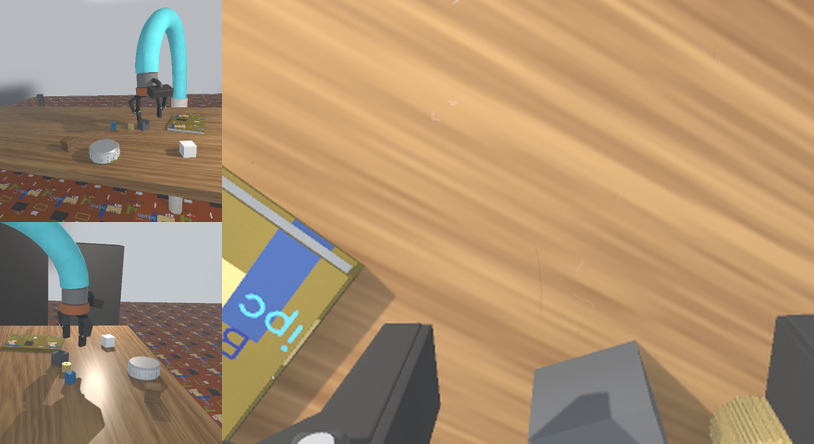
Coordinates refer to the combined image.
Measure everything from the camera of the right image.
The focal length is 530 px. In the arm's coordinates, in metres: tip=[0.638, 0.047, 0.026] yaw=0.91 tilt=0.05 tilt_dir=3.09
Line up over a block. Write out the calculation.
Block: pixel (601, 441)
Where the gripper would land: (591, 259)
Offset right in the image ≈ 0.001 m
Offset up in the image ≈ -0.037 m
Image right, in the arm's axes = (cos(yaw), sin(yaw)) = (cos(0.91), sin(0.91)) = (0.614, 0.790)
Image up, in the arm's axes = (-sin(yaw), cos(yaw)) = (-0.790, 0.614)
Move = offset right × image right + offset up × image up = 0.001 × (0.614, 0.790) + (-0.037) × (-0.790, 0.614) = (0.030, -0.022) m
Goal = tip + move = (0.638, 0.047) + (0.030, -0.022) = (0.668, 0.025) m
Distance to move = √(0.030² + (-0.022)²) = 0.037 m
Lined up before moving (within 0.02 m)? 0.037 ≥ 0.02, so no
